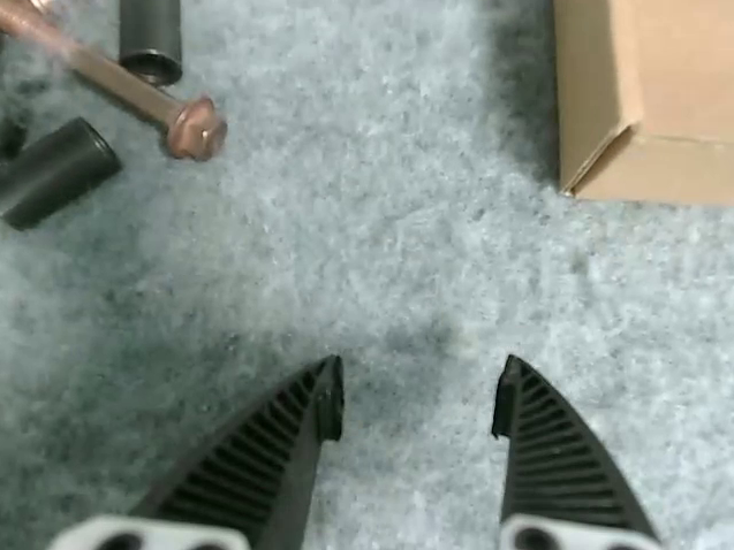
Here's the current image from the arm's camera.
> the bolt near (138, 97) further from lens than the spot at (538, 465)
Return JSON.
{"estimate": true}
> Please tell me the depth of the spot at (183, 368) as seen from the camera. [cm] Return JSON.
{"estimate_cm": 14.4}
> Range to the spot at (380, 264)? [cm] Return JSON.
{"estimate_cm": 15.2}
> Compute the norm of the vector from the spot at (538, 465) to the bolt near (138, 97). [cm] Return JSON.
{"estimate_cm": 14.7}
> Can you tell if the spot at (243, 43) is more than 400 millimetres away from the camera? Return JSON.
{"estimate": false}
